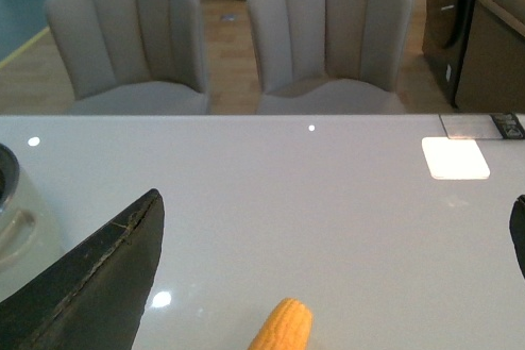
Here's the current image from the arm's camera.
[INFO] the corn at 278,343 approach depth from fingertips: 14 centimeters
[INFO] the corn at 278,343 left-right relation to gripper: Left
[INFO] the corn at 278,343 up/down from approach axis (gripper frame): Down: 29 centimeters
